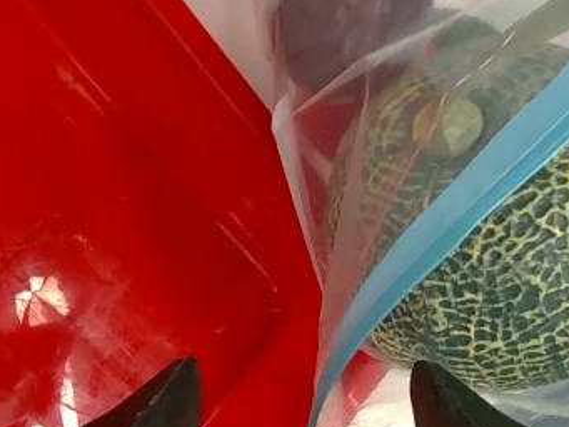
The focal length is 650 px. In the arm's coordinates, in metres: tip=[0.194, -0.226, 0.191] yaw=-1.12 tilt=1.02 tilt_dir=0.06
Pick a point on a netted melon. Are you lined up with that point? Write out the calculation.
Netted melon: pixel (563, 274)
Where the gripper would land, going straight down: (110, 350)
Offset right in the picture: about 0.052 m
Offset up in the picture: about 0.026 m
Picture right, in the arm's axes = (cos(yaw), sin(yaw)) = (cos(-1.12), sin(-1.12)) = (0.436, -0.900)
Picture up, in the arm's axes = (-sin(yaw), cos(yaw)) = (0.900, 0.436)
Move = offset right * picture right + offset up * picture up = 0.052 * (0.436, -0.900) + 0.026 * (0.900, 0.436) = (0.046, -0.035) m
Target = tip + move = (0.194, -0.226) + (0.046, -0.035) = (0.240, -0.261) m
Length of the move = sqrt(0.046^2 + (-0.035)^2) = 0.058 m
Lined up (within 0.02 m)? 0.058 >= 0.02, so no
